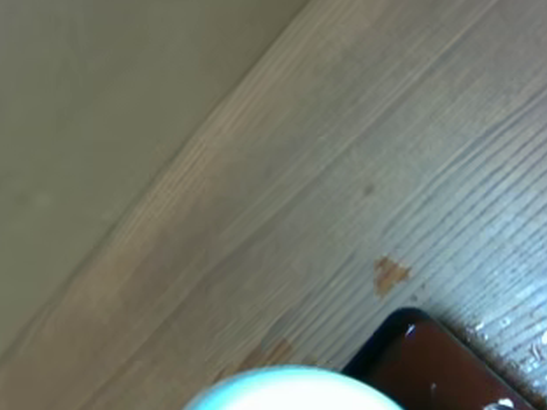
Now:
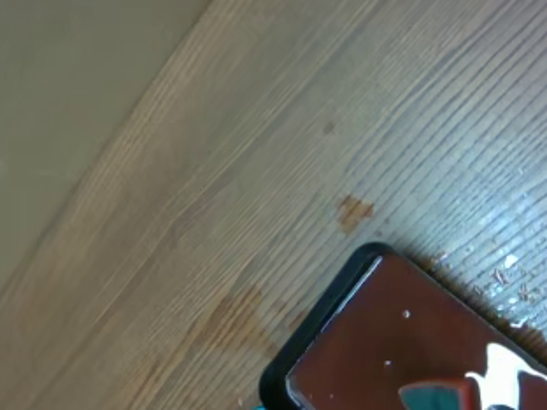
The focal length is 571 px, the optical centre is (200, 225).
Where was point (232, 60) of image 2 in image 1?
[276, 117]
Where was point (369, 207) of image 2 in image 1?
[405, 271]
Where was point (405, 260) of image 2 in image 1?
[440, 327]
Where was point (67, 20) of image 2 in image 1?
[122, 70]
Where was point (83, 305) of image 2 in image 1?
[111, 344]
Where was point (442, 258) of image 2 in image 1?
[478, 328]
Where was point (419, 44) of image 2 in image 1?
[464, 116]
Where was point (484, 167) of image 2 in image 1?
[525, 241]
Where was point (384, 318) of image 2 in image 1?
[418, 385]
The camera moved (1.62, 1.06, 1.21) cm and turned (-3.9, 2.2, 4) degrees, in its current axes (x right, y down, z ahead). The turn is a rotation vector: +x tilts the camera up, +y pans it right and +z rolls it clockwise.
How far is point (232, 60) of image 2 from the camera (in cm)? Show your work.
In image 1: (276, 117)
Lens distortion: small
Without the rotation = (276, 117) rotated by (3.9, -2.2, -4) degrees = (246, 72)
Disparity in x = 246 - 232 = 14 px
Pixels from centre = 246 - 200 = 46 px
Depth = (focal length * move right - pixels from centre * move ahead) / disparity = (571 * 1.62 - 46 * 1.21) / 14 = (925.02 - 55.66) / 14 = 869.36 / 14 = 62.1 cm
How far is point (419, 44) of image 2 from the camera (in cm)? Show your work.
In image 1: (464, 116)
Lens distortion: small
Without the rotation = (464, 116) rotated by (3.9, -2.2, -4) degrees = (432, 60)
Disparity in y = 60 - 44 = 16 px
Pixels from centre = 60 - 225 = -165 px
Depth = (focal length * move down - pixels from centre * move ahead) / disparity = (571 * 1.06 - (-165) * 1.21) / 16 = (605.26 - (-199.65)) / 16 = 804.91 / 16 = 50.3 cm
